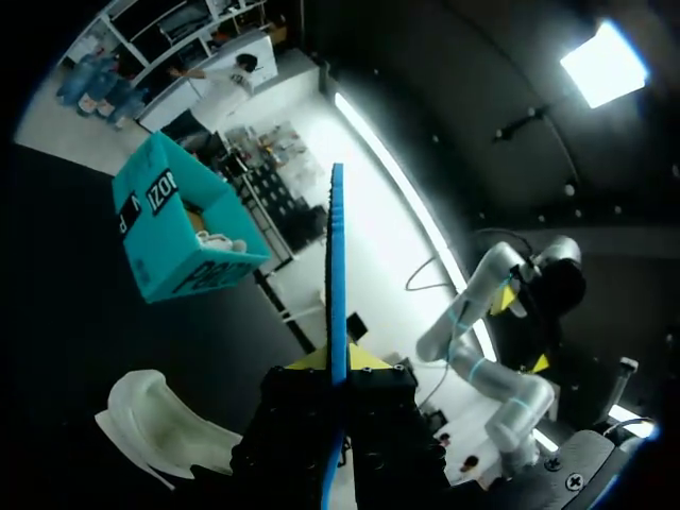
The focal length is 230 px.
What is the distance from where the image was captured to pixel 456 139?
241.4 cm

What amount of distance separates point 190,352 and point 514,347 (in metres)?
4.846

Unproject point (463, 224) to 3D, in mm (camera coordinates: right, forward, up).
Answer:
(1872, 3019, 548)

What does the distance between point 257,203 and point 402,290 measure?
2390 mm

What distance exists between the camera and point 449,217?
9.922 ft

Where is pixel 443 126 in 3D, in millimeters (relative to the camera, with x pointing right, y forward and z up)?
(1415, 2450, 1839)

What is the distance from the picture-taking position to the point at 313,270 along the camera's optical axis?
3.145 m

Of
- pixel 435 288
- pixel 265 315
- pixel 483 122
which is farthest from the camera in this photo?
pixel 435 288

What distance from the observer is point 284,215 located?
273.8 cm

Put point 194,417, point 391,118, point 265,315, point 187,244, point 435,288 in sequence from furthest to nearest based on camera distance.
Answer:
point 435,288 > point 391,118 > point 265,315 > point 187,244 > point 194,417

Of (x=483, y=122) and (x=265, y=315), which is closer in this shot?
(x=265, y=315)

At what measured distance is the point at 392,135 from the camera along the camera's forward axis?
115.70 inches

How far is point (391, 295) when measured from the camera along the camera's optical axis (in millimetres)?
3271

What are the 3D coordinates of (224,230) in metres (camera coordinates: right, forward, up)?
(-0.374, 0.653, 0.099)

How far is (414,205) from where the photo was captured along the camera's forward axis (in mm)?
2941

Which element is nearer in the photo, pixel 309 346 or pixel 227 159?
pixel 227 159

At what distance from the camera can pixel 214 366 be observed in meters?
0.346

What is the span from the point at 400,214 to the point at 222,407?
3369 millimetres

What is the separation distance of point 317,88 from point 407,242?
3119 mm

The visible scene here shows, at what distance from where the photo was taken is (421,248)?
335.2cm

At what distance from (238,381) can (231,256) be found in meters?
0.260

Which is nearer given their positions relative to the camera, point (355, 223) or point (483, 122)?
point (483, 122)

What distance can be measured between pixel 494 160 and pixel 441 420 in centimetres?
451.1
